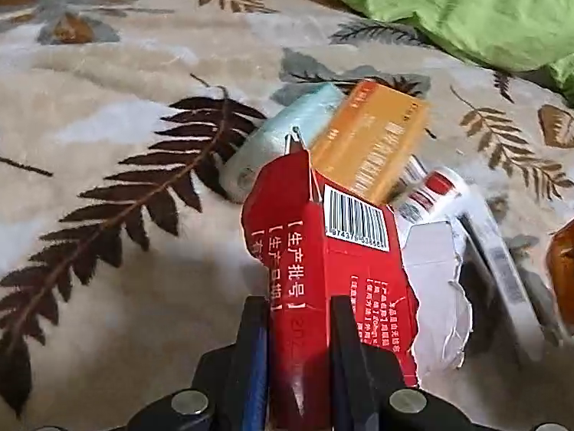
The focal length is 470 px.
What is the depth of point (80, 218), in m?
0.202
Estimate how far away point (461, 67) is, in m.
0.534
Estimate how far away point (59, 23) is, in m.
0.295
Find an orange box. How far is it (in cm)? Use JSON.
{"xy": [370, 139], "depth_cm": 26.2}
